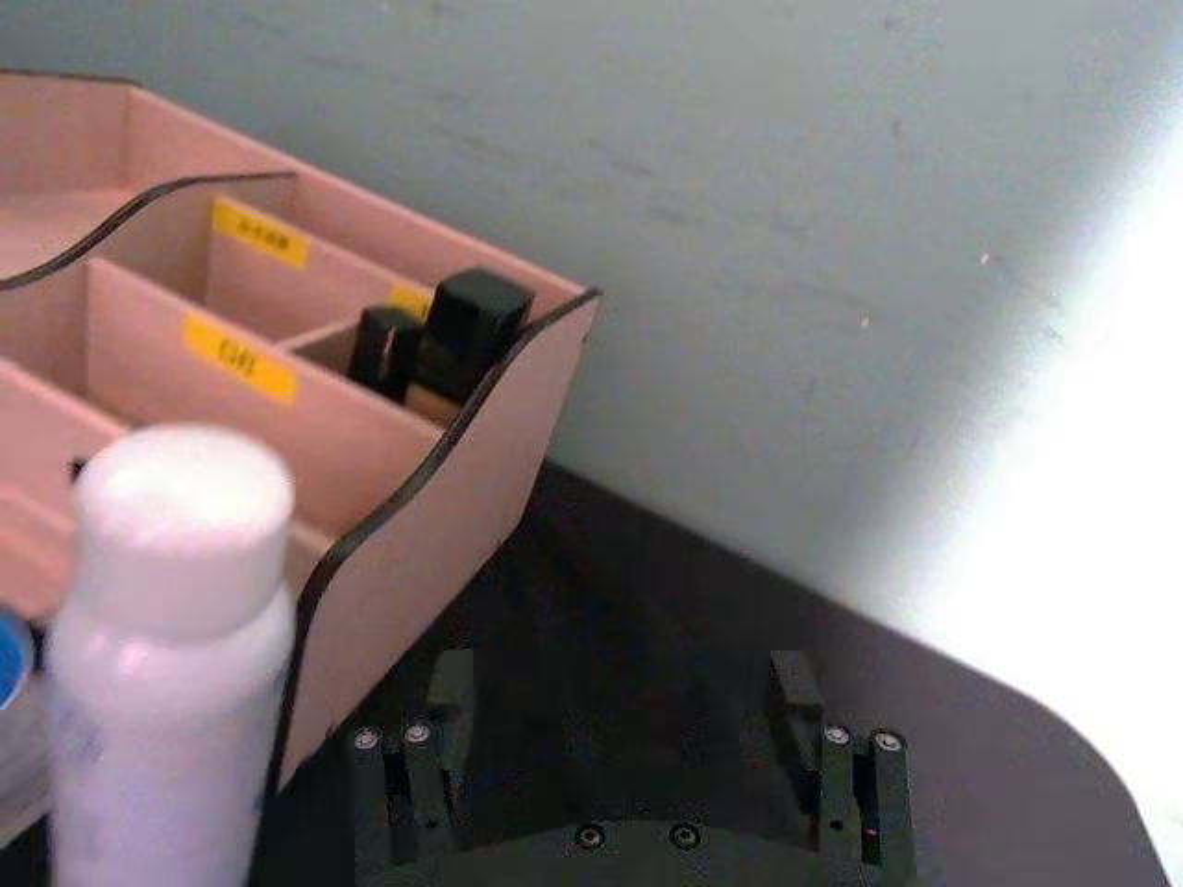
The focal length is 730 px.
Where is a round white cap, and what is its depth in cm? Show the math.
Pixel: (182, 503)
Edge pixels: (179, 638), (187, 426)
Size in the image = sqrt((187 - 179)**2 + (638 - 426)**2) = 212 px
Actual size ~ 3.9 cm
Depth = focal length * actual size / size in the image = 730 * 3.9 / 212 = 13.4 cm
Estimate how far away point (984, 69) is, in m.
0.329
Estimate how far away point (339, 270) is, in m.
0.306
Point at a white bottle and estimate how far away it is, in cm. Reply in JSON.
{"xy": [170, 636], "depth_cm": 12.8}
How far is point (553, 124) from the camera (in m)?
0.400
